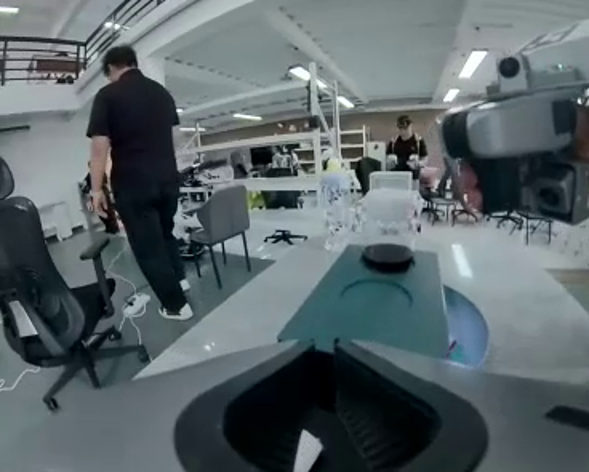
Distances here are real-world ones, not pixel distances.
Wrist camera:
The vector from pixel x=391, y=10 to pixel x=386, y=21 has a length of 0.3 m.
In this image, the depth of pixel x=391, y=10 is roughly 2.0 m.
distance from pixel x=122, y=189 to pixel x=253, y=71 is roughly 3.9 m
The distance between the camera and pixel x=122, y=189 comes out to 1.2 m.
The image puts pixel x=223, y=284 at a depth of 2.1 m.
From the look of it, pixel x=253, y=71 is 4.0 m from the camera.
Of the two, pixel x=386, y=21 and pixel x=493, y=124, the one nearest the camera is pixel x=493, y=124.
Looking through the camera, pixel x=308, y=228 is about 2.3 m away.
